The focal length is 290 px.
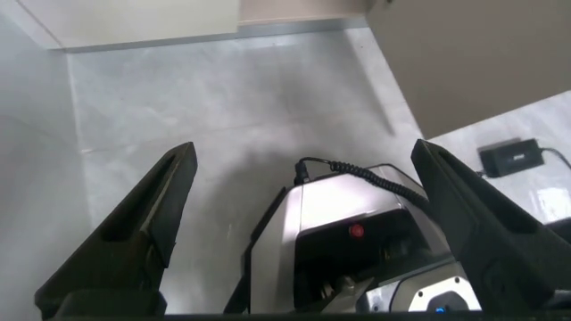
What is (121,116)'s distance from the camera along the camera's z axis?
79.6 cm

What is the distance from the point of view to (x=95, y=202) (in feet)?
2.46

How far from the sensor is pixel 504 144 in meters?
1.02

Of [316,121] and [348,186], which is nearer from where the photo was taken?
[348,186]

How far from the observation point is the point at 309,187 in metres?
0.59

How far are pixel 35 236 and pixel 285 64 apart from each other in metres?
0.75

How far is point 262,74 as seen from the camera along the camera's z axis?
0.89 m

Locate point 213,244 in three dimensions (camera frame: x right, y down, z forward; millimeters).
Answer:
(-186, 218, 784)

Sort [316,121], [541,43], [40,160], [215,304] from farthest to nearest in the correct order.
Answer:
[316,121], [215,304], [40,160], [541,43]

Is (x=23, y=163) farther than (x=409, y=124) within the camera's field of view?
No

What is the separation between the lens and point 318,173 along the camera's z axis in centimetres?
62.8

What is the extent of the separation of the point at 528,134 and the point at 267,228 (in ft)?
3.50

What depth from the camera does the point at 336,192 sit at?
1.976 ft

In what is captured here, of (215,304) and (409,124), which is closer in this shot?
(215,304)

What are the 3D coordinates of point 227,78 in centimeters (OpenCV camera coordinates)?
(-16.6, -25.5, 86.9)

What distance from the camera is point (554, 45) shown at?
19.02 inches

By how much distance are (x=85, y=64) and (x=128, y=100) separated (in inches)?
5.93

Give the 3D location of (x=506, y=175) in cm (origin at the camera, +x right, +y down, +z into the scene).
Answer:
(74.3, 3.7, 94.7)

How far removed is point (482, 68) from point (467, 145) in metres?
0.46

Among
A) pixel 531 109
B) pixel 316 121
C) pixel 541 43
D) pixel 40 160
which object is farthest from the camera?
pixel 531 109

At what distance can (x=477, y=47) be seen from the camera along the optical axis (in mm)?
600

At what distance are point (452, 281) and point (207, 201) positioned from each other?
597 millimetres

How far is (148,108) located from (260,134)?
32.2cm
